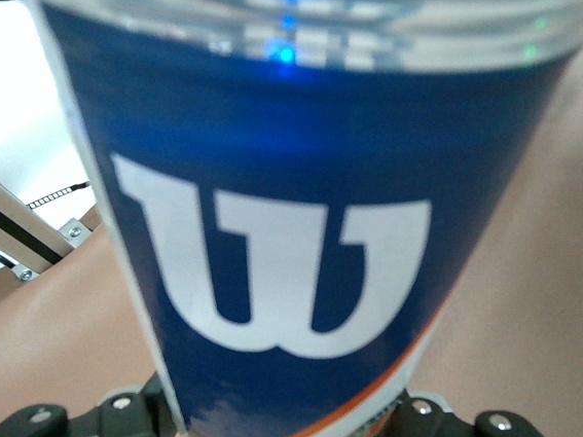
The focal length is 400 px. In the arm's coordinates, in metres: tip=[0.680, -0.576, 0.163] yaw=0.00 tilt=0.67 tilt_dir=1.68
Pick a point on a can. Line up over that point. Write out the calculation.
Can: at (283, 234)
Where the gripper would land: (281, 379)
Offset right in the image ≈ 0.019 m
Offset up in the image ≈ -0.010 m, ignoring height (the point only appears above the landing spot because of the viewpoint)
Image right, in the arm's axes = (cos(yaw), sin(yaw)) = (cos(0.00), sin(0.00)) = (1.000, 0.000)
Image up, in the arm's axes = (-sin(yaw), cos(yaw)) = (0.000, 1.000)
Move = offset right × image right + offset up × image up = 0.019 × (1.000, 0.000) + (-0.010) × (0.000, 1.000) = (0.019, -0.010) m
Target = tip + move = (0.680, -0.576) + (0.019, -0.010) = (0.699, -0.586) m
Length of the move = √(0.019² + (-0.010)²) = 0.021 m
Lined up before moving (within 0.02 m)? 0.021 ≥ 0.02, so no
